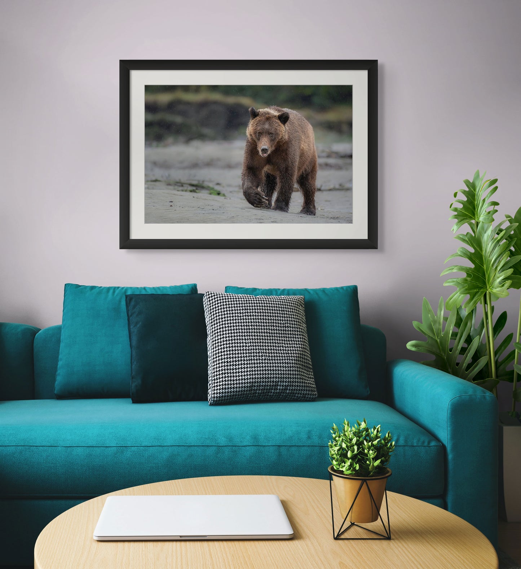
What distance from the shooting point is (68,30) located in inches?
103

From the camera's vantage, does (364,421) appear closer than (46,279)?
Yes

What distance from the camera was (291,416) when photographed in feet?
5.67

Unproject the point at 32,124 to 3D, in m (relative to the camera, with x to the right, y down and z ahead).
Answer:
(-1.19, -0.83, 2.62)

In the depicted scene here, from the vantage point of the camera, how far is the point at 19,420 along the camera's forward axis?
1.72m

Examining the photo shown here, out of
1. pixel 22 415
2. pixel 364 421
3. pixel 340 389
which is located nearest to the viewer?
pixel 364 421

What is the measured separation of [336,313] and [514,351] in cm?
80

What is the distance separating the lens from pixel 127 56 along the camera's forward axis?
2646 millimetres

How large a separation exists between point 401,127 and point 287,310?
4.11 ft

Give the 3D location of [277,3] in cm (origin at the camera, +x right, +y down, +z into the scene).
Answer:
(9, -148, 265)

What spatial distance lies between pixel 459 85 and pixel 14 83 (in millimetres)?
2340

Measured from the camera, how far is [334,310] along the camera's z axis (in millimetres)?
2316

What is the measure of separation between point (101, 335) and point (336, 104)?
1.68 m

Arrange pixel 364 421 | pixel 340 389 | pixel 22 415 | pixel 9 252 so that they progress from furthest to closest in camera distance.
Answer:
pixel 9 252
pixel 340 389
pixel 22 415
pixel 364 421

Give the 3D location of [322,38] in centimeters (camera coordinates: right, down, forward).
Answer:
(33, -130, 266)

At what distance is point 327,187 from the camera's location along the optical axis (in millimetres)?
2688

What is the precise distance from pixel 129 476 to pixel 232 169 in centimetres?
165

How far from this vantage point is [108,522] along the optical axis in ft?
3.21

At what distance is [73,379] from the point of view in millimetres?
2156

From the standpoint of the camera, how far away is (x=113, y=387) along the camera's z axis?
2.18 meters

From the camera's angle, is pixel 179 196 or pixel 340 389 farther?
pixel 179 196

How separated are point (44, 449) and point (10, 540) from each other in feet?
1.02
